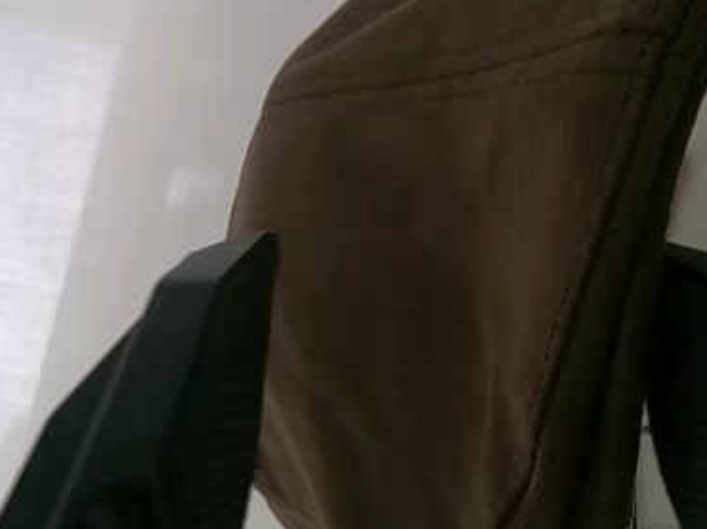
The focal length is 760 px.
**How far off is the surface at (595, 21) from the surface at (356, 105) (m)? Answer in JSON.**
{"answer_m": 0.068}

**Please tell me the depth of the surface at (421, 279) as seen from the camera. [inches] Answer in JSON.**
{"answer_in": 4.9}

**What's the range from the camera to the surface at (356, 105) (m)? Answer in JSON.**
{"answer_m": 0.147}

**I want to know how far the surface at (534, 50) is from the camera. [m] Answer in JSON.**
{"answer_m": 0.097}

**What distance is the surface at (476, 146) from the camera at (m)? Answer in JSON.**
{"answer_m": 0.112}

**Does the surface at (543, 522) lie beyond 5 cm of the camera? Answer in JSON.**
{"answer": true}

